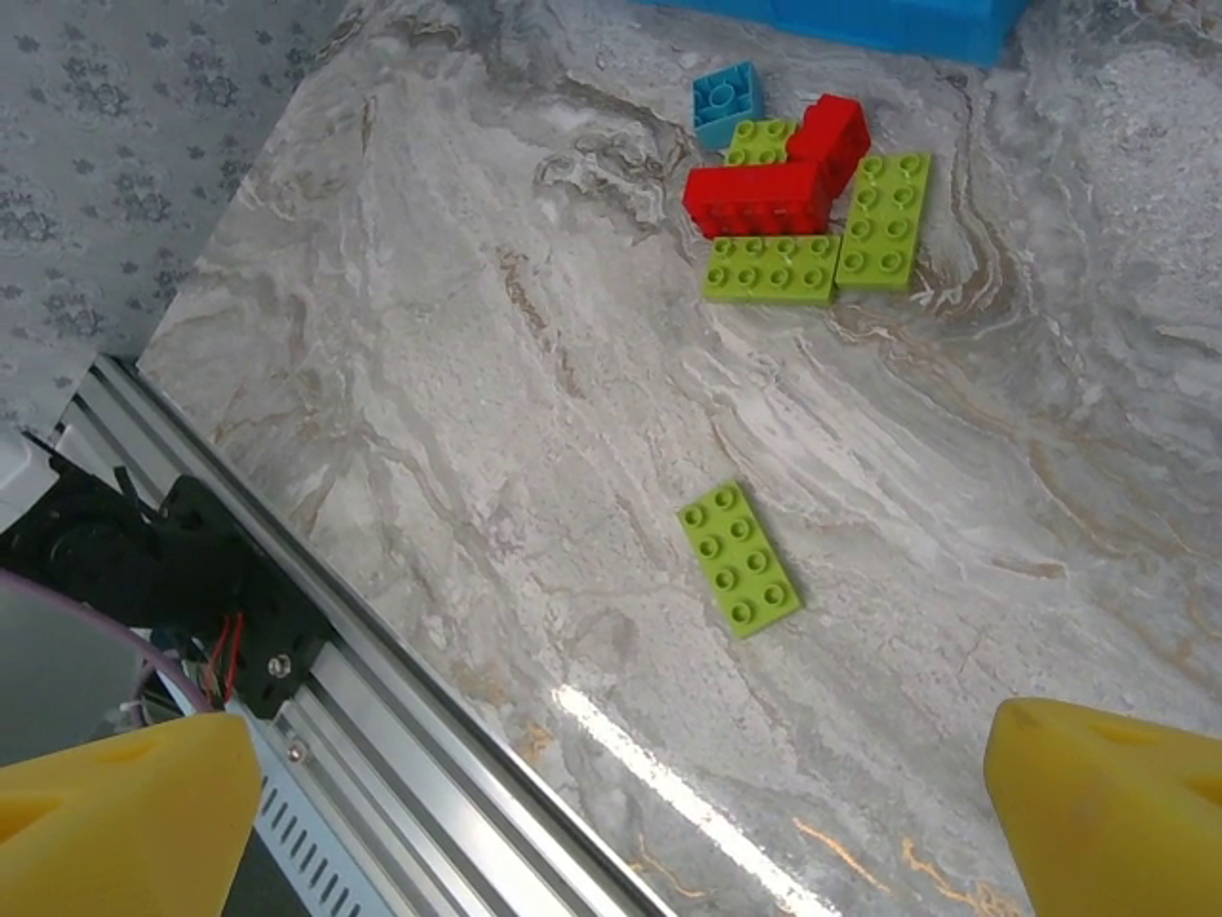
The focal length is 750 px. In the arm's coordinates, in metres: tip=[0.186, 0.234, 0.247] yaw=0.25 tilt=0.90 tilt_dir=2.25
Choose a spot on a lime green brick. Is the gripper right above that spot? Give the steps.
Lime green brick: pixel (736, 554)
Spot straight below the gripper: (903, 728)
Error right in the image ≈ -0.058 m
Error up in the image ≈ 0.073 m
Image right, in the arm's axes = (cos(yaw), sin(yaw)) = (cos(0.25), sin(0.25)) = (0.969, 0.247)
Image up, in the arm's axes = (-sin(yaw), cos(yaw)) = (-0.247, 0.969)
Move = error right × image right + error up × image up = -0.058 × (0.969, 0.247) + 0.073 × (-0.247, 0.969) = (-0.074, 0.056) m
New position = tip + move = (0.186, 0.234) + (-0.074, 0.056) = (0.112, 0.290) m
Length of the move = √((-0.074)² + 0.056²) = 0.093 m
Lined up (within 0.02 m)? 0.093 ≥ 0.02, so no
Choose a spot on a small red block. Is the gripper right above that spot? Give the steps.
Small red block: pixel (833, 134)
Spot straight below the gripper: (903, 728)
Error right in the image ≈ 0.013 m (measured parallel to the ground, though from here the point appears left of the landing spot)
Error up in the image ≈ 0.250 m
Image right, in the arm's axes = (cos(yaw), sin(yaw)) = (cos(0.25), sin(0.25)) = (0.969, 0.247)
Image up, in the arm's axes = (-sin(yaw), cos(yaw)) = (-0.247, 0.969)
Move = error right × image right + error up × image up = 0.013 × (0.969, 0.247) + 0.250 × (-0.247, 0.969) = (-0.049, 0.245) m
New position = tip + move = (0.186, 0.234) + (-0.049, 0.245) = (0.137, 0.479) m
Length of the move = √((-0.049)² + 0.245²) = 0.250 m
Lined up (within 0.02 m)? 0.250 ≥ 0.02, so no
